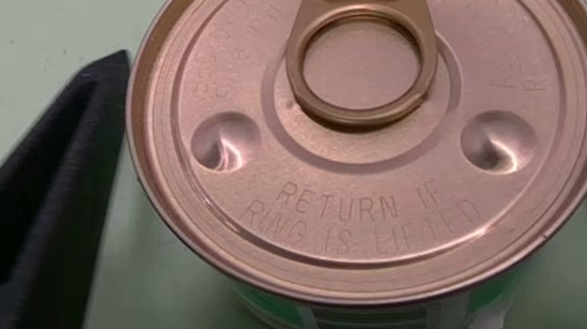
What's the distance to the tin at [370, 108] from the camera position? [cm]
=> About 9.5 centimeters
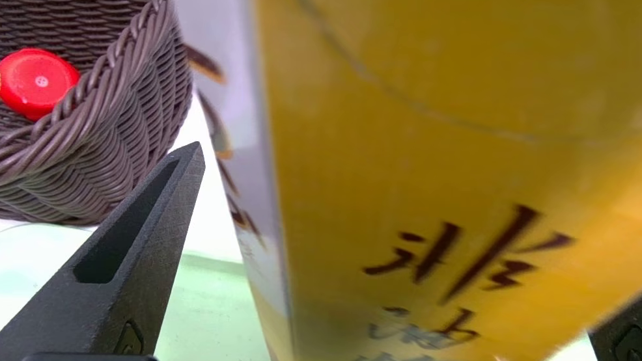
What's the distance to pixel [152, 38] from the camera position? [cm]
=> About 19.7 centimeters
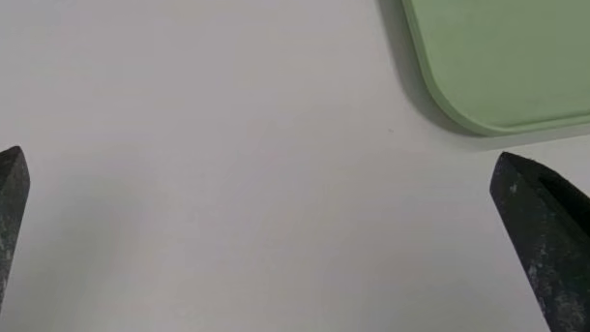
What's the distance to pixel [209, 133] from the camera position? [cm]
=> About 26.1 centimeters
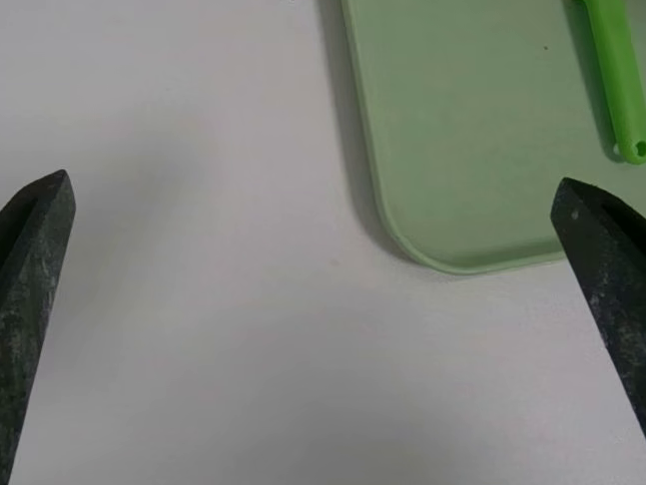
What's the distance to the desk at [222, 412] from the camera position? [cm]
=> About 23.5 centimeters
